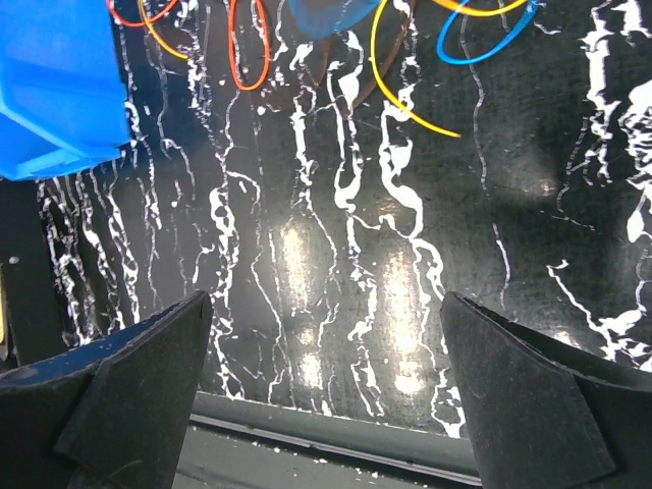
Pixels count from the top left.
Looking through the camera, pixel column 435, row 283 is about 27.0 centimeters away.
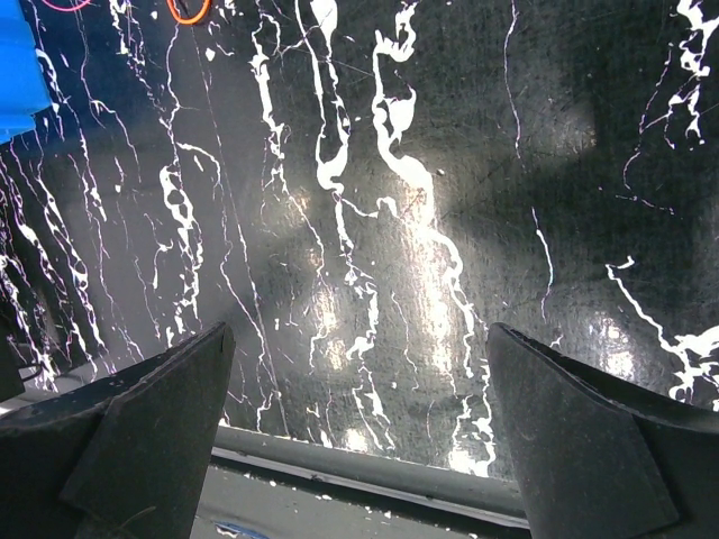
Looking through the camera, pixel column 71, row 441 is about 6.6 centimeters away.
